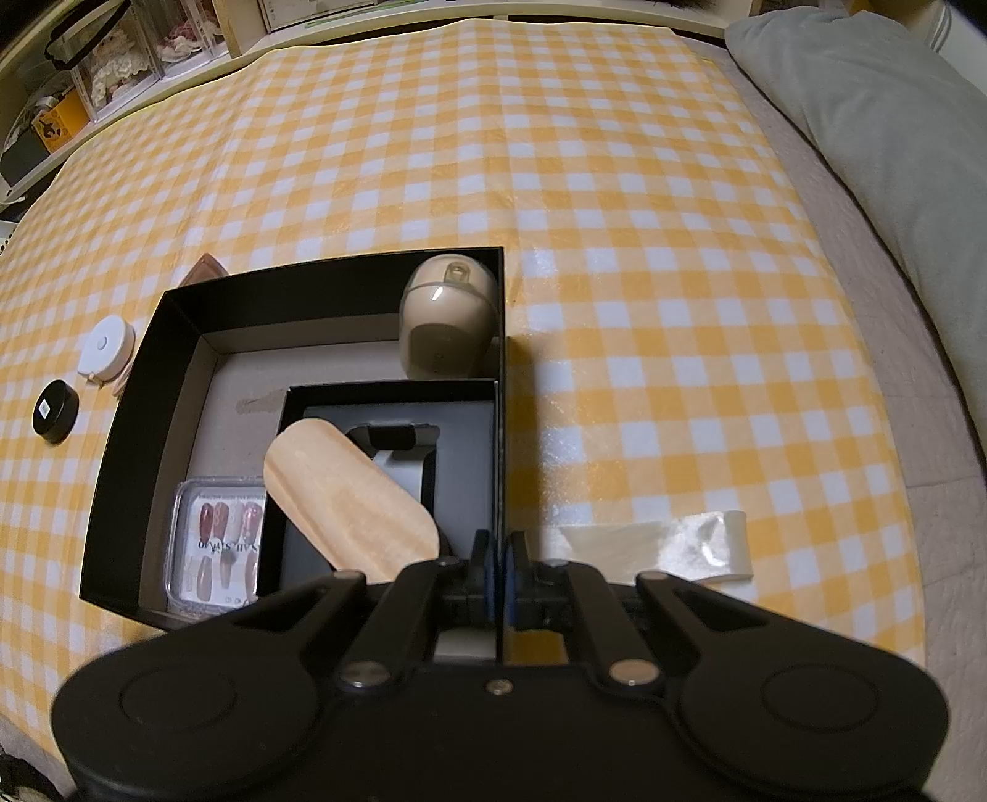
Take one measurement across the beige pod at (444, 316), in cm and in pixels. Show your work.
Physical size ≈ 4.7 cm
Endpoints: (398, 316), (498, 316)
Apparent size = 498 - 398 = 100 px
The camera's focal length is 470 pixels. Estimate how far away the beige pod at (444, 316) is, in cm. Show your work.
Distance from the camera = focal length * physical size / apparent size = 470 * 4.7 / 100 = 22.1 cm
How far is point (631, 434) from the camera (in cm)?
25.5
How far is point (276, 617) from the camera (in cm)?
7.0
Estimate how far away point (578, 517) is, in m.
0.237
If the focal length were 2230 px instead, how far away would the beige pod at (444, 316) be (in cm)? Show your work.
Distance from the camera = focal length * physical size / apparent size = 2230 * 4.7 / 100 = 104.8 cm
